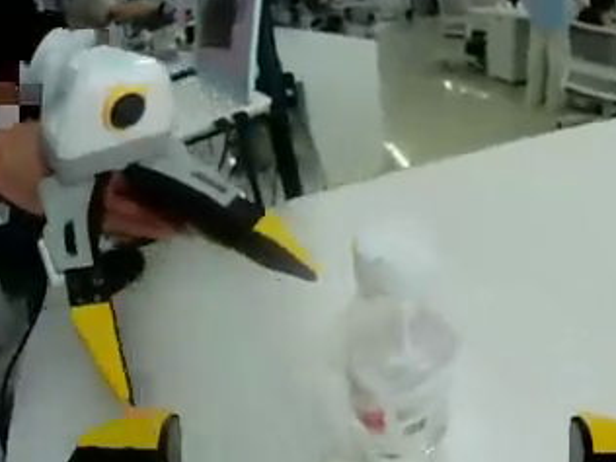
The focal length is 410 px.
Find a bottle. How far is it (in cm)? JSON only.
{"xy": [402, 346], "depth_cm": 17.2}
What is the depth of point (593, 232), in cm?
44.6
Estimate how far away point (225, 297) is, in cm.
40.9
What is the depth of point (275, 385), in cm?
31.4
